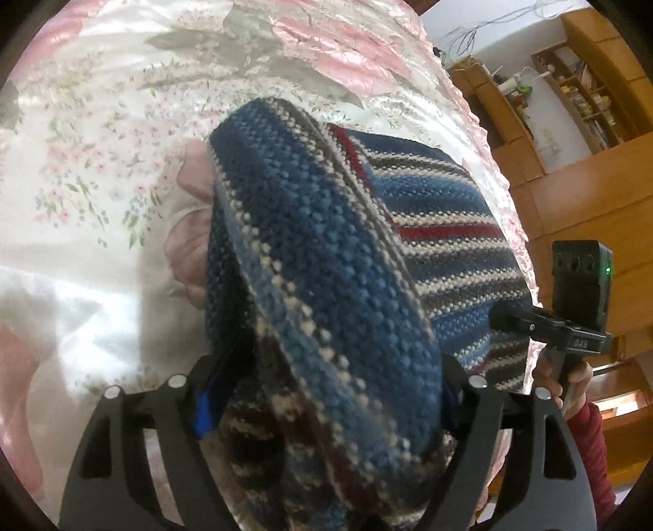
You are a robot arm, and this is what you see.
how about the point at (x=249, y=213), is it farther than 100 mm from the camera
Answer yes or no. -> No
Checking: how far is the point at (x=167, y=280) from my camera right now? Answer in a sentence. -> The camera is 101 mm from the point at (x=167, y=280).
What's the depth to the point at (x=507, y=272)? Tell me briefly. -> 146 mm or so.
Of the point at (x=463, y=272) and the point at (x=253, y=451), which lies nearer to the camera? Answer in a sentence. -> That's the point at (x=253, y=451).
